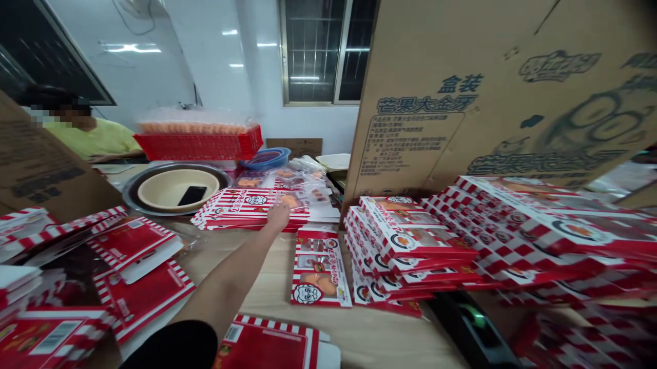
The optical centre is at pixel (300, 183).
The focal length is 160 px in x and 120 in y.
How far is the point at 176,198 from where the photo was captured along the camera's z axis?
0.70 meters

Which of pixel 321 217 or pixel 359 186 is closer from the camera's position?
pixel 359 186

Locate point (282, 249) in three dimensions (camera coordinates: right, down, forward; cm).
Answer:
(-5.6, 26.7, 49.2)

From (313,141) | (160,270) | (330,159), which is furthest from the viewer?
(313,141)

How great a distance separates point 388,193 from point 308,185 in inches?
14.75

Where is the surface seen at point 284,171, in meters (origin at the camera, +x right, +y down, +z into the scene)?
(-0.082, -0.079, 0.818)

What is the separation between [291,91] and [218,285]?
2237 mm

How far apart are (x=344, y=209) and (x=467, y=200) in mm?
264

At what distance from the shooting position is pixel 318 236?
1.857 ft

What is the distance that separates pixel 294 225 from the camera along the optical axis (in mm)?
586

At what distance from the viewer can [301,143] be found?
2.02 metres

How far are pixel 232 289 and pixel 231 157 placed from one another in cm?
65.9

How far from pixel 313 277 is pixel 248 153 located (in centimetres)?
63.2

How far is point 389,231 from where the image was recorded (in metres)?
0.30

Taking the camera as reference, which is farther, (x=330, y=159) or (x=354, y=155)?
(x=330, y=159)

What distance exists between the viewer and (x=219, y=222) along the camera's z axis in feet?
1.70

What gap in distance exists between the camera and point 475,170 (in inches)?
15.95

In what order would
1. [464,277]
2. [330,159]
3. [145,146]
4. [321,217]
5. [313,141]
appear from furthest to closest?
[313,141], [330,159], [145,146], [321,217], [464,277]

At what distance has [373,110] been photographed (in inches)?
11.91

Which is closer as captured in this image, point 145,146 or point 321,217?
point 321,217

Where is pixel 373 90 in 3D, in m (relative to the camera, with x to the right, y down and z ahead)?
(0.127, -0.215, 0.282)

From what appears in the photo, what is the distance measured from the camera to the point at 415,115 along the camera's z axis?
1.011 feet

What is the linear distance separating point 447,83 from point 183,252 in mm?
797
